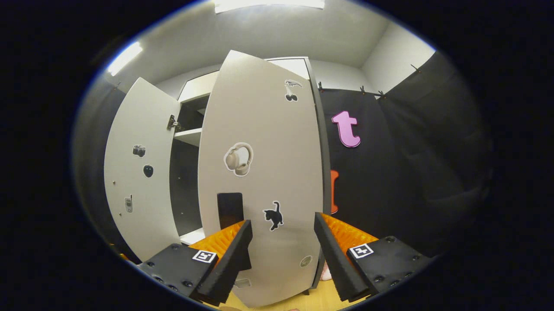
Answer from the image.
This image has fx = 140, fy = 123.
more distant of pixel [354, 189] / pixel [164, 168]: Pixel [354, 189]
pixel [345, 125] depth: 874 mm
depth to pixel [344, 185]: 792 mm
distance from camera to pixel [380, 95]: 907 mm
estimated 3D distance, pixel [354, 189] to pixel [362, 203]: 130 mm
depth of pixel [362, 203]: 752 mm
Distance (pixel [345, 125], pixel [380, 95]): 642 mm
